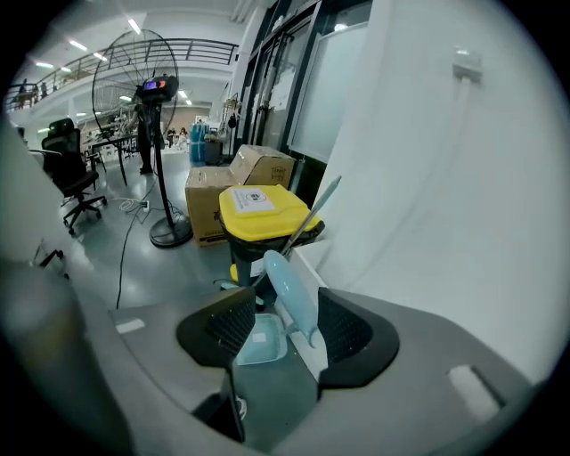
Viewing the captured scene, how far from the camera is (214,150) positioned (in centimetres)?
263.4

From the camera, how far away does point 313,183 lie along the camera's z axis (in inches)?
53.70

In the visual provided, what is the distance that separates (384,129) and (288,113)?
1125 mm

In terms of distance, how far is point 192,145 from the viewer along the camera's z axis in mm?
2669

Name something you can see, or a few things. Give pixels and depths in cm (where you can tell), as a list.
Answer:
- pan (259, 343): 54.6 cm
- handle (290, 290)

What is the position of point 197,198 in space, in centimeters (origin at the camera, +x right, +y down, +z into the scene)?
(-54.1, -15.9, 73.6)

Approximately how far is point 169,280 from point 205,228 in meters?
0.43

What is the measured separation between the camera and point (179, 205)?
138.8 centimetres

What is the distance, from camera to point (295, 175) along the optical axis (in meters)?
1.50

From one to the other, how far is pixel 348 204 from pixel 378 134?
0.26m

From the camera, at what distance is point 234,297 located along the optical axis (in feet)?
0.23

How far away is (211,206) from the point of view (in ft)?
2.68

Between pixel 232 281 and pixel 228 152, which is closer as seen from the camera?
pixel 232 281

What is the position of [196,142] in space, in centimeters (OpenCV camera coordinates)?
(-217.0, -198.1, 264.4)

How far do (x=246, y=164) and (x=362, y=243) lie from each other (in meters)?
0.88

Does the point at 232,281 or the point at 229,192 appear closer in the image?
the point at 229,192

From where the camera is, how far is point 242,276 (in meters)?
0.62

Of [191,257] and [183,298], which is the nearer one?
[183,298]
